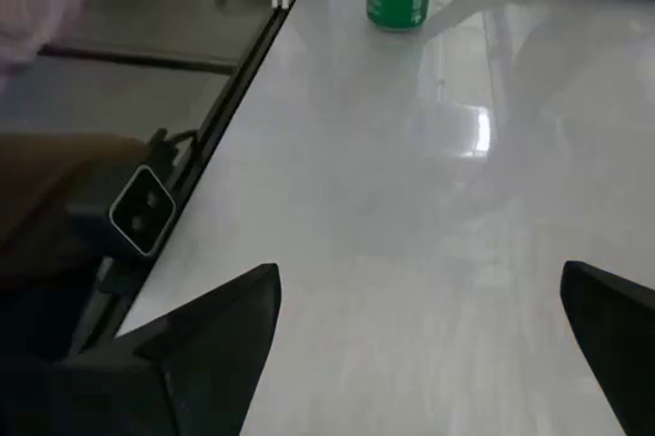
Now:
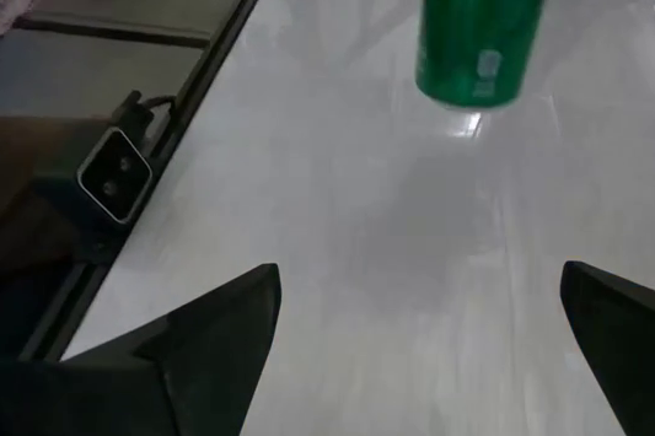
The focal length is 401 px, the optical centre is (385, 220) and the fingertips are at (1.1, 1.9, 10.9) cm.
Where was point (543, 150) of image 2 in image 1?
[549, 166]
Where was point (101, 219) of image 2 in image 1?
[128, 252]
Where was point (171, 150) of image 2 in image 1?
[193, 183]
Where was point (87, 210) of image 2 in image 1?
[116, 244]
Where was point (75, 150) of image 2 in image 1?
[107, 188]
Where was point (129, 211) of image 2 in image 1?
[154, 244]
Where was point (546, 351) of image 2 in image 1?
[549, 361]
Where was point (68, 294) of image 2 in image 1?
[97, 321]
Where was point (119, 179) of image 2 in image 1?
[146, 215]
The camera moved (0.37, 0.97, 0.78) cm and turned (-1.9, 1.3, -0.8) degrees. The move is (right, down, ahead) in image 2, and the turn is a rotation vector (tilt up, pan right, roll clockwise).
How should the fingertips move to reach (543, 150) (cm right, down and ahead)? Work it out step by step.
Match in image 1: (549, 166)
Lens distortion: small
Corrected for the turn = (549, 166) rotated by (1.9, -1.3, 0.8) degrees = (540, 155)
Shift in y = 155 − 150 = 5 px, too small to triangulate
Depth by eye ≈ 29.8 cm
Right of the camera = (x − centre x) × depth ÷ focal length = (543 − 385) × 29.8 ÷ 401 = 11.7 cm
Down from the camera = (y − centre y) × depth ÷ focal length = (150 − 220) × 29.8 ÷ 401 = -5.2 cm
Offset = (right, down, depth) − fingertips = (11.7, -5.2, 29.8) − (1.1, 1.9, 10.9) = (10.6, -7.1, 18.9) cm
If I closed now, would that point be between the fingertips? no
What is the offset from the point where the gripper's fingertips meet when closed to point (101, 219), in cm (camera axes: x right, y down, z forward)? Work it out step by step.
Match in image 1: (128, 252)
Lens distortion: small
Corrected for the turn = (128, 252) rotated by (1.9, -1.3, 0.8) degrees = (115, 235)
Shift in y = 235 − 219 = 16 px
Pixels from centre = 235 − 220 = 15 px
Depth = (focal length × move down − pixels from centre × move ahead) ÷ shift = (401 × 0.97 − 15 × 0.78) ÷ 16 = (388.97 − 11.7) ÷ 16 = 377.27 ÷ 16 = 23.6 cm
Right of the camera ≈ -17.0 cm
Down from the camera ≈ -0.1 cm
Offset = (right, down, depth) − fingertips = (-17.0, -0.1, 23.6) − (1.1, 1.9, 10.9) = (-18.1, -2.0, 12.7) cm
If I closed now, would that point be between the fingertips? no
